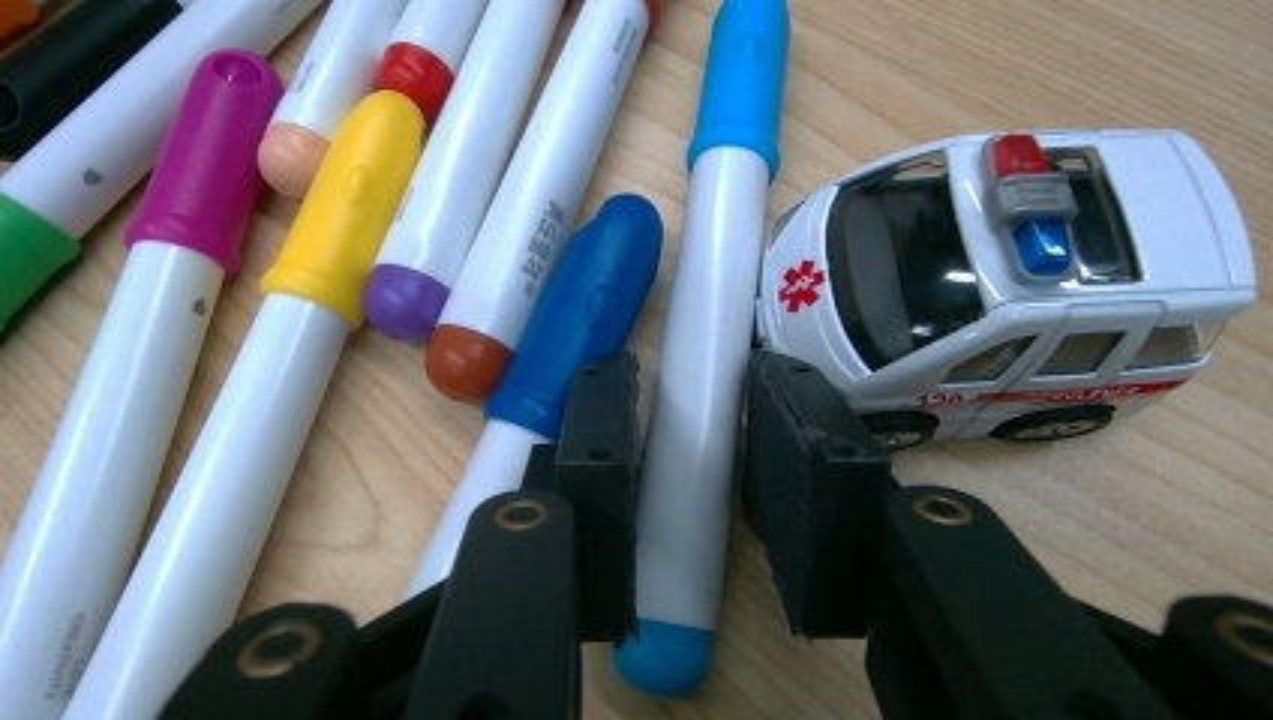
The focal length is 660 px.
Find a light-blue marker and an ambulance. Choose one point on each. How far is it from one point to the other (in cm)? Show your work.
Light-blue marker: at (683, 511), depth ≈ 8.2 cm
Ambulance: at (1010, 277), depth ≈ 8.5 cm
Difference in the image plane ≈ 5.3 cm
Depth difference = 8.5 - 8.2 = 0.3 cm
Total distance = √(difference in the image plane² + depth difference²) = √(5.3² + 0.3²) = 5.3 cm
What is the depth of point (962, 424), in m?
0.107
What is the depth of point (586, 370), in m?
0.088
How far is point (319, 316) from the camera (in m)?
0.110
